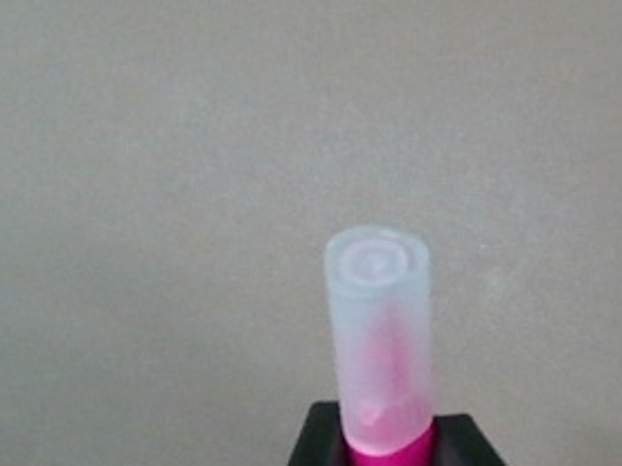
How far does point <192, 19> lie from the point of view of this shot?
Close to 36.2 centimeters.
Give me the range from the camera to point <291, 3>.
34.7 centimeters or so.
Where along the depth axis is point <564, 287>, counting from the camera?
Looks like 28.8 centimeters.
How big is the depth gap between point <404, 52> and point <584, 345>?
Close to 4.3 centimeters.
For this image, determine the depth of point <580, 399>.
Estimated at 27.9 centimeters.
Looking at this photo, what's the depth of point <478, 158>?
Approximately 30.7 centimeters.
